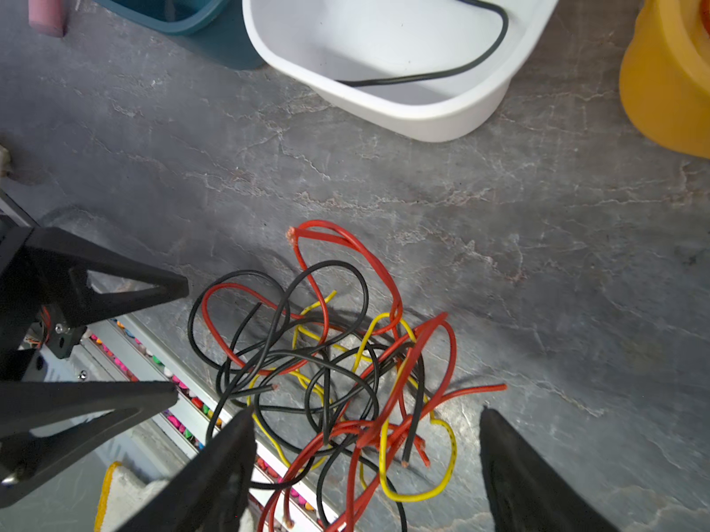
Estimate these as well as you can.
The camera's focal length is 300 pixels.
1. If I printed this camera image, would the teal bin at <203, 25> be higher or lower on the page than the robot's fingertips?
Higher
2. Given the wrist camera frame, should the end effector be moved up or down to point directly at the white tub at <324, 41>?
Up
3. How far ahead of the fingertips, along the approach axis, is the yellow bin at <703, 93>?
About 5.5 cm
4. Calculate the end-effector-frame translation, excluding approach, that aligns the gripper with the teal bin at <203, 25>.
Left 9.7 cm, up 12.3 cm
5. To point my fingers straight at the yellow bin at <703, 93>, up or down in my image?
Up
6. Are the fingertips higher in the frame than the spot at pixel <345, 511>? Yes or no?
Yes
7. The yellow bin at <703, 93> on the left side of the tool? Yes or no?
No
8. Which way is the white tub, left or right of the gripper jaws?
Left
